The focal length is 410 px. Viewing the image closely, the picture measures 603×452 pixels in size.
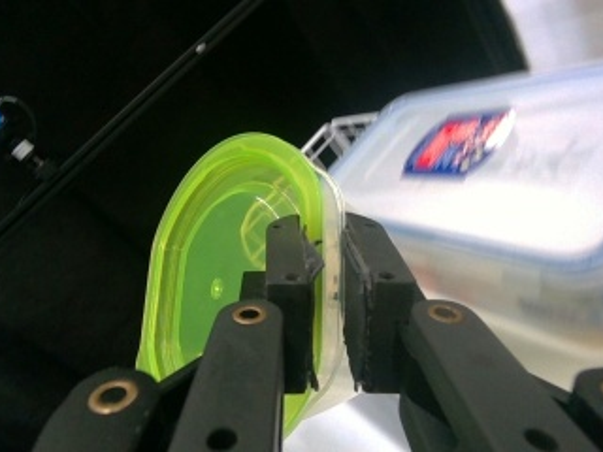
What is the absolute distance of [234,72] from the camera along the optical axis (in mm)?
1209

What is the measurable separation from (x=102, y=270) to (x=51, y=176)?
29.9 centimetres

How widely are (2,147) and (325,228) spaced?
3.724ft

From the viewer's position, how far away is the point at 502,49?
48.84 inches

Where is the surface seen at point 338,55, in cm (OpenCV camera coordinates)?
(11.8, -55.4, 133.3)

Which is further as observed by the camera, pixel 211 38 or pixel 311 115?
pixel 311 115

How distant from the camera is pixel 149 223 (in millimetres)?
1196

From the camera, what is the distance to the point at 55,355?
1089mm

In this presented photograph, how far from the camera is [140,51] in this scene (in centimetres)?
107.0

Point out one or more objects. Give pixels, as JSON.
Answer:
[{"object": "bowl", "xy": [217, 290]}]

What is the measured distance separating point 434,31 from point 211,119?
0.69 metres

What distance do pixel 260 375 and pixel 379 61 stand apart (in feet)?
4.60

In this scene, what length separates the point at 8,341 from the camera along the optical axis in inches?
40.37

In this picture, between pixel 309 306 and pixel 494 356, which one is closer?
pixel 494 356

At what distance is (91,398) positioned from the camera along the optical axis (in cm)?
5.9

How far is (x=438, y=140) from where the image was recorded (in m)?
0.23

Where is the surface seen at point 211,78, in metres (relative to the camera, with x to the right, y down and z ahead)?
(-0.262, -0.431, 1.180)

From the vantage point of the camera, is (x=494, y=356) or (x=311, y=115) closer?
(x=494, y=356)
